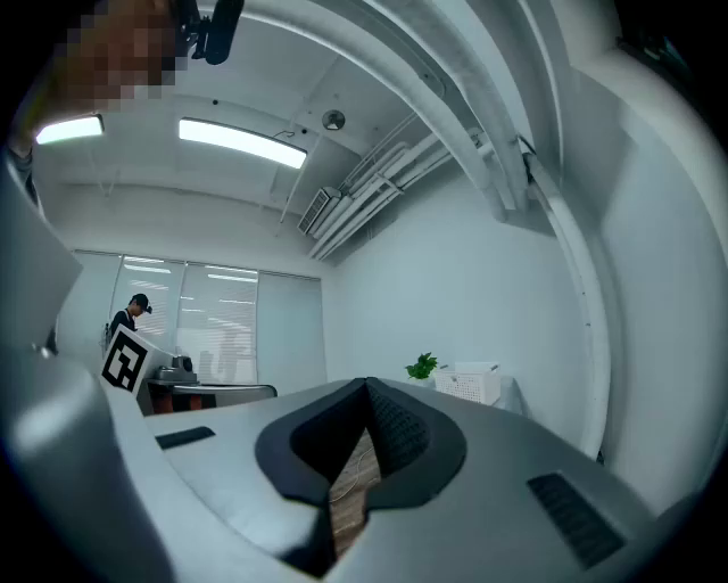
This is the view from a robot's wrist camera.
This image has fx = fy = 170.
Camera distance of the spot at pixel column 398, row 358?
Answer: The camera is 1.89 metres from the spot at pixel column 398, row 358.
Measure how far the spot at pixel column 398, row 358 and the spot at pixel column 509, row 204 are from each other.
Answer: Looks like 1.88 metres.
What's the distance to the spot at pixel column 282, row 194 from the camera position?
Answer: The camera is 2.46 metres from the spot at pixel column 282, row 194.
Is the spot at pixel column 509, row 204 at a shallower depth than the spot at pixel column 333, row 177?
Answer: Yep
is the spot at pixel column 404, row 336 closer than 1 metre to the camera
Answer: Nope
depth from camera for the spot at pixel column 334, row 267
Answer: About 3.35 metres.
